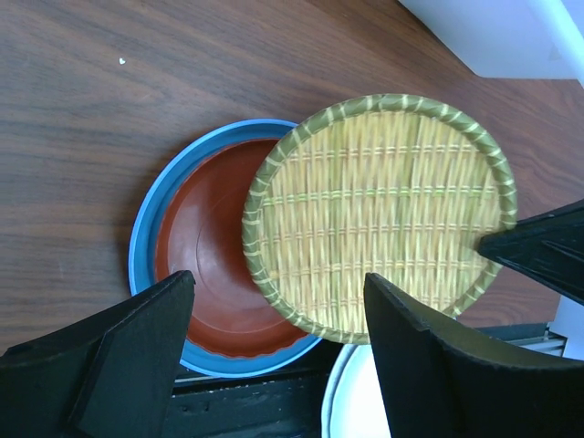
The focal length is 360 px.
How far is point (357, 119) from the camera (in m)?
0.205
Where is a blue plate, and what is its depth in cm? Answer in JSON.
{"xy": [197, 359], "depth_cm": 25.4}
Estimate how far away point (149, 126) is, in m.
0.234
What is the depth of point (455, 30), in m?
0.328
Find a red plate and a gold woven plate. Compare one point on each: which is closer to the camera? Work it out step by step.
Red plate: pixel (234, 321), depth ≈ 28.4 cm
Gold woven plate: pixel (388, 184), depth ≈ 22.6 cm
Comparison: 22.6 < 28.4
Answer: gold woven plate
